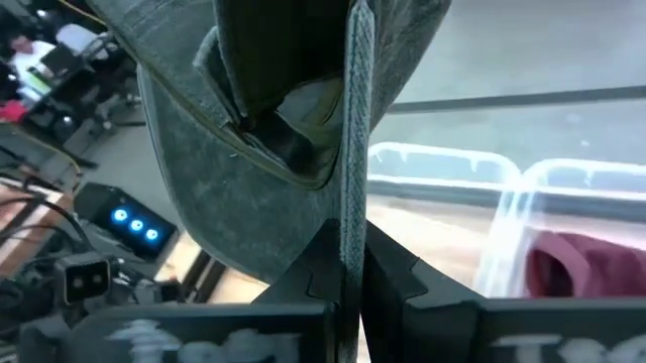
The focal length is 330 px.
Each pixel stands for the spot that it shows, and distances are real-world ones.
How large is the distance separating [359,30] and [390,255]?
0.164ft

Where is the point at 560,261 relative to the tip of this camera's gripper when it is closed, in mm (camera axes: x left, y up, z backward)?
(-224, -61, -209)

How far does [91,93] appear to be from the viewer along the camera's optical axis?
389.6 centimetres

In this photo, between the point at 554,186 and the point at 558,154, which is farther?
the point at 558,154

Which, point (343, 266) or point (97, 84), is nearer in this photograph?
point (343, 266)

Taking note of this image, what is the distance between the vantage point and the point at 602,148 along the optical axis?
1306mm

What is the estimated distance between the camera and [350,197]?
0.075 meters

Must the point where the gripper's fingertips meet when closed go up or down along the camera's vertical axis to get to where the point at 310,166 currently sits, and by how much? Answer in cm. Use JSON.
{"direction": "up", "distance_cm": 2.4}

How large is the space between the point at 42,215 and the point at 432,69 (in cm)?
215.3

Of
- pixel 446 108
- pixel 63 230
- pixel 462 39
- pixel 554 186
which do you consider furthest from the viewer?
pixel 462 39

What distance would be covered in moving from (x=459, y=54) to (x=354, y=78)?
91.50 inches

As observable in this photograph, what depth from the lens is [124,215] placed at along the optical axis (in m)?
1.945

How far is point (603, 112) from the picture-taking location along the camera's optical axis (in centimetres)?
140.2

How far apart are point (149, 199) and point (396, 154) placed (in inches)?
109.79

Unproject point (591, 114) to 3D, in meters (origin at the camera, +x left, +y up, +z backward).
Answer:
(-1.181, 0.289, -1.418)

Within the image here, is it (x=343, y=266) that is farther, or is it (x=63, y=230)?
(x=63, y=230)

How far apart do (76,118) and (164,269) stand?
4.123 meters

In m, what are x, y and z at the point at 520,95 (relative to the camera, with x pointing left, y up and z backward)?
(-1.015, 0.436, -1.664)

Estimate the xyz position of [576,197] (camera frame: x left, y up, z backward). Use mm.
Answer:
(-292, -19, -372)

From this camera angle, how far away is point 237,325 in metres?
0.033

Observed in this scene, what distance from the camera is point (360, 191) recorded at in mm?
74

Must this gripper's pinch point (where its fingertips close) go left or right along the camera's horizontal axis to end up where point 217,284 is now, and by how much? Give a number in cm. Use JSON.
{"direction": "left", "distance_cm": 20.9}

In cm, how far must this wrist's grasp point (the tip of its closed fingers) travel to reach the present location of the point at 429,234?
41.8

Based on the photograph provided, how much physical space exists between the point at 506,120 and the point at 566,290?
151.8cm

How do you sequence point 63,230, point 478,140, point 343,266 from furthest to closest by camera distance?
point 478,140 > point 63,230 > point 343,266

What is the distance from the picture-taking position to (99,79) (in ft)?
12.804

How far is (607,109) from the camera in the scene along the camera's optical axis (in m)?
1.399
